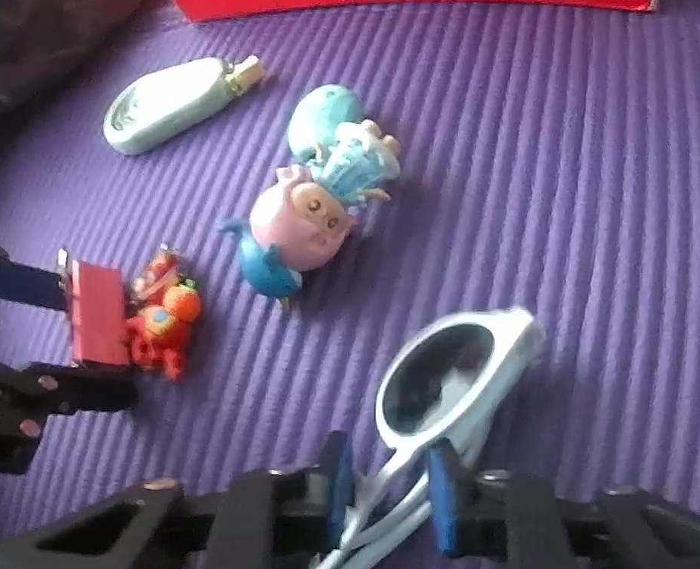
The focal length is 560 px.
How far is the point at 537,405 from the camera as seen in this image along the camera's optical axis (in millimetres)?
169

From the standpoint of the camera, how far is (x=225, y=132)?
27.2 cm

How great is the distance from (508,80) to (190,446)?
0.653 feet

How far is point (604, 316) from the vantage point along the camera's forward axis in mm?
173

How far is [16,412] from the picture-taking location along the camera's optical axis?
0.509 ft

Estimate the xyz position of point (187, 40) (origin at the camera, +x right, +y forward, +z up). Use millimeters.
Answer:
(-105, 328, 155)

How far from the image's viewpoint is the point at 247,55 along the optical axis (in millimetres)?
295

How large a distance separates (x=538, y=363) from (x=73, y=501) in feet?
0.659

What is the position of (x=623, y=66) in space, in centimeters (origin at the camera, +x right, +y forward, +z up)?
(11.5, 21.0, 9.6)

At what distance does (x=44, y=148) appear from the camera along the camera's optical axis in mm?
339

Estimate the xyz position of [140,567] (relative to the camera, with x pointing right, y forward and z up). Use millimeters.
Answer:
(-29, 66, -38)

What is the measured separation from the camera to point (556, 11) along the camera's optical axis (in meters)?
0.236

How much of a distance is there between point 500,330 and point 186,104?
0.206 metres

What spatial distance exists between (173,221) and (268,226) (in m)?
0.083

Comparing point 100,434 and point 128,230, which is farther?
point 128,230

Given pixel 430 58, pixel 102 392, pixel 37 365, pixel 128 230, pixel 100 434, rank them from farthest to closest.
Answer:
pixel 128 230
pixel 430 58
pixel 100 434
pixel 102 392
pixel 37 365

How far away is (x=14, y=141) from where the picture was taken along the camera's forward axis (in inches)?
14.36

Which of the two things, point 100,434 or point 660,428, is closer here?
point 660,428

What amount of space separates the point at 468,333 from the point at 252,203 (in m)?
0.133

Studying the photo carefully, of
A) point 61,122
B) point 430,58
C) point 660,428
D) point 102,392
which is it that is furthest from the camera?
point 61,122

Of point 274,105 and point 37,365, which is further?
point 274,105

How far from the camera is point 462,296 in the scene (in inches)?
7.63
